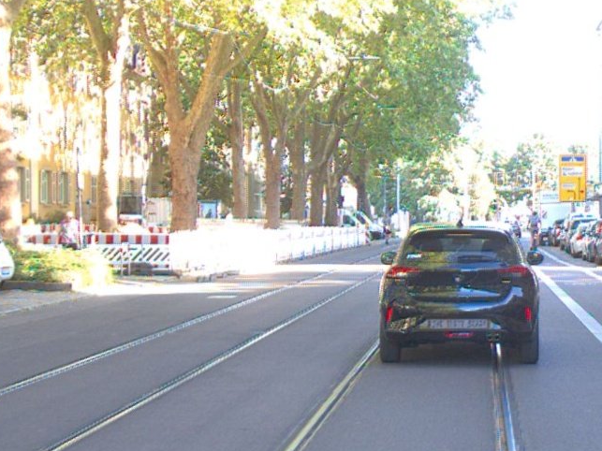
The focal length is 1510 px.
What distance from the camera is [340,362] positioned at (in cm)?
1591

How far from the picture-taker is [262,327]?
21.3m

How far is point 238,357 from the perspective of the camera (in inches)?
666

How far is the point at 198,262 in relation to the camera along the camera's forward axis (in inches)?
1814

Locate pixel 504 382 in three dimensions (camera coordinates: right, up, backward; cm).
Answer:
(192, -142, -1426)

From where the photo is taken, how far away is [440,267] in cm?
1510

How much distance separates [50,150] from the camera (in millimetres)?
79091

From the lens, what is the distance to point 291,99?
77.1 meters

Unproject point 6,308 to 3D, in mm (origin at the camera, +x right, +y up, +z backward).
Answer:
(-5155, -1391, -27732)

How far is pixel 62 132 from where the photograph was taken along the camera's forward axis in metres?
81.2

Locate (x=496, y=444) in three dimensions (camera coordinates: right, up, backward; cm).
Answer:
(132, -142, -1015)

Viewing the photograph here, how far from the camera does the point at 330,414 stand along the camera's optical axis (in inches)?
475
